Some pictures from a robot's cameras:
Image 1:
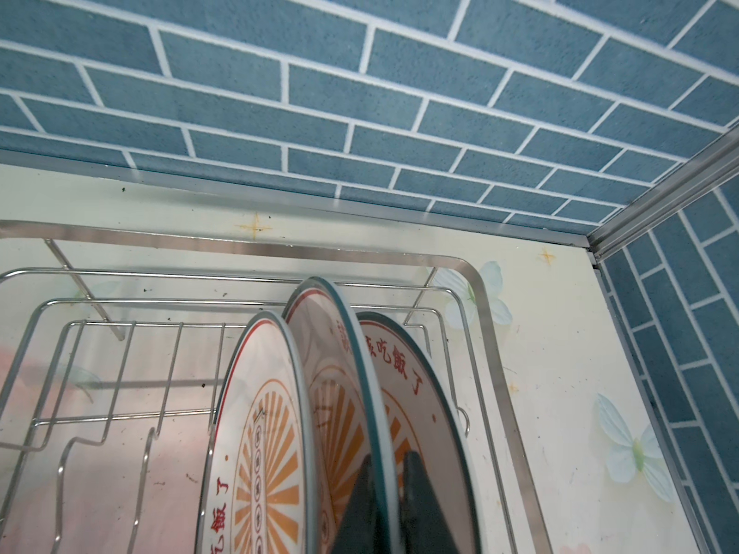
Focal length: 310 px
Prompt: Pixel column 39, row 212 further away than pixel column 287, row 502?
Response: Yes

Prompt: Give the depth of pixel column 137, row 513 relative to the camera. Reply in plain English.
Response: It's 216 millimeters away.

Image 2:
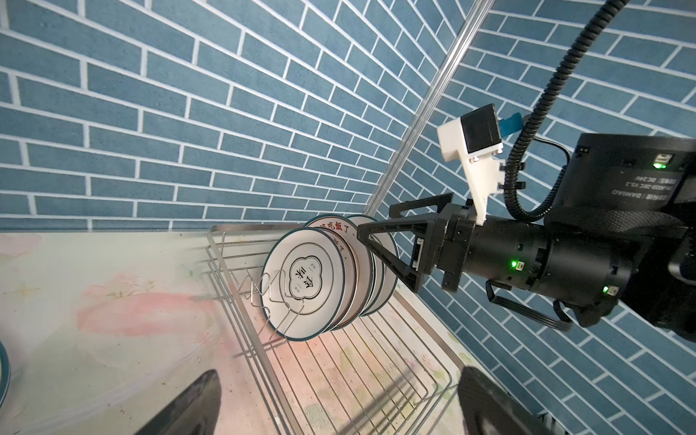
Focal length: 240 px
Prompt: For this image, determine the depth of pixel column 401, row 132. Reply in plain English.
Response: Looks like 806 millimeters.

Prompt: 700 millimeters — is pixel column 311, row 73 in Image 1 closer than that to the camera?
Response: Yes

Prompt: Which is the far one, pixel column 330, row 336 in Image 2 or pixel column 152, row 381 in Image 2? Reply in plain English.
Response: Probably pixel column 330, row 336 in Image 2.

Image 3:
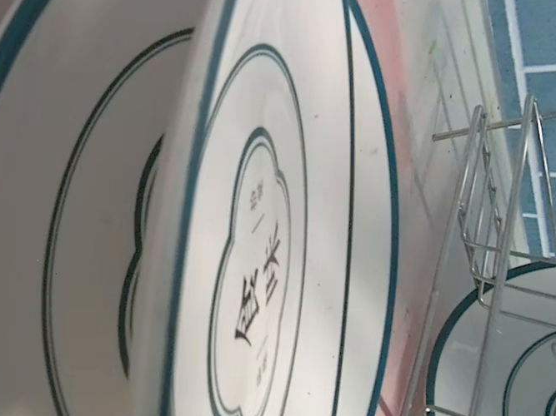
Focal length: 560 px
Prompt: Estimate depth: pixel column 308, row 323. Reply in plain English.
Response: I'd estimate 195 millimeters.

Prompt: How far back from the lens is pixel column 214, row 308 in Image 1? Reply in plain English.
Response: I'd say 290 millimeters.

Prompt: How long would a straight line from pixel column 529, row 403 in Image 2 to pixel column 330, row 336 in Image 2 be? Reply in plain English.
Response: Estimated: 586 millimeters.

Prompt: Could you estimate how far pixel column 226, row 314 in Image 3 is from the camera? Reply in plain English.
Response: That's 140 millimeters.

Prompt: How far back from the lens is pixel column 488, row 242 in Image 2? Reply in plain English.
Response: The depth is 193 millimeters.

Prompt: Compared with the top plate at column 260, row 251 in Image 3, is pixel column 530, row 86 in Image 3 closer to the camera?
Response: No

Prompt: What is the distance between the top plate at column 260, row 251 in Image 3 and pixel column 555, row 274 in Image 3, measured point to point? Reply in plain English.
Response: Around 254 millimeters, point to point.

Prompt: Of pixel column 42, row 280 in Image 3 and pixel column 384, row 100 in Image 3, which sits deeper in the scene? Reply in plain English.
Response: My answer is pixel column 384, row 100 in Image 3.

